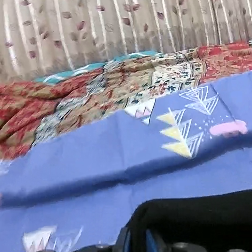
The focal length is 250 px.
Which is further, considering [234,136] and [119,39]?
[119,39]

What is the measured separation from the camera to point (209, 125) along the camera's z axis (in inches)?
20.97

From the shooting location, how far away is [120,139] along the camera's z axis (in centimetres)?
57.9

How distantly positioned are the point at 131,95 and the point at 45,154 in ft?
0.910

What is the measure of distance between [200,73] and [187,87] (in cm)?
12.0

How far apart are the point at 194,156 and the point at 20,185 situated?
420mm

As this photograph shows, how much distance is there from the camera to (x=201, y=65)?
797 mm

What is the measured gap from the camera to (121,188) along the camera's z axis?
518 mm

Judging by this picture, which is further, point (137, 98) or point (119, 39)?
point (119, 39)

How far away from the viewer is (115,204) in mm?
470

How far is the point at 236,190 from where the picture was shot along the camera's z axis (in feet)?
1.330

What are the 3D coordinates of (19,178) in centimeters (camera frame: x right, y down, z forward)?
(-27.4, 12.4, 60.2)

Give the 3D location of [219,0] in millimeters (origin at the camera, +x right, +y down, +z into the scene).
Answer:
(473, -690, 1171)

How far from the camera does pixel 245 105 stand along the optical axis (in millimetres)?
545

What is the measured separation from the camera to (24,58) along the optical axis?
1248 mm

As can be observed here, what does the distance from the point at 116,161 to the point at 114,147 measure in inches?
1.61

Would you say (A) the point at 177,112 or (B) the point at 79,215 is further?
(A) the point at 177,112
